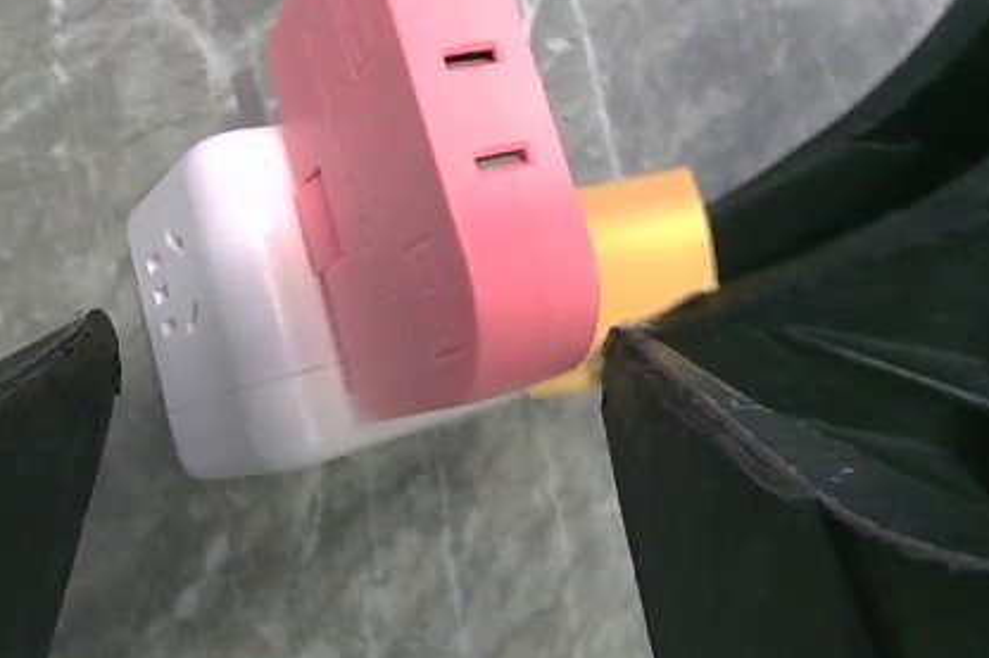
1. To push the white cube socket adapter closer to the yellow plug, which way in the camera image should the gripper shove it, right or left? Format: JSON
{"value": "right"}
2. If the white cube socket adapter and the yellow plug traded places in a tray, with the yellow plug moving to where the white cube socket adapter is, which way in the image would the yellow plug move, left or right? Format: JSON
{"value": "left"}
